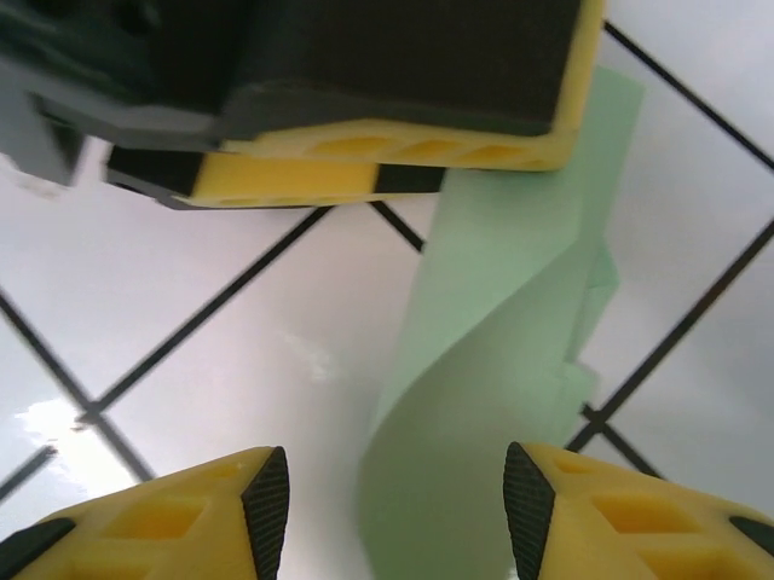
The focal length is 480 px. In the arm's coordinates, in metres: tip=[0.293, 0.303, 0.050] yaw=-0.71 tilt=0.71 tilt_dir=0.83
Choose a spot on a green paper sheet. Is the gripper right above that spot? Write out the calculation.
Green paper sheet: at (439, 404)
Spot straight below the gripper: (392, 455)
Gap right in the image ≈ 0.014 m
Gap up in the image ≈ 0.013 m
Image right, in the arm's axes = (cos(yaw), sin(yaw)) = (cos(-0.71), sin(-0.71)) = (0.758, -0.652)
Image up, in the arm's axes = (-sin(yaw), cos(yaw)) = (0.652, 0.758)
Move = gap right · image right + gap up · image up = 0.014 · (0.758, -0.652) + 0.013 · (0.652, 0.758) = (0.019, 0.001) m
Goal = tip + move = (0.293, 0.303) + (0.019, 0.001) = (0.312, 0.304) m
Length of the move = √(0.019² + 0.001²) = 0.019 m
Lined up (within 0.02 m)? 0.019 < 0.02, so yes
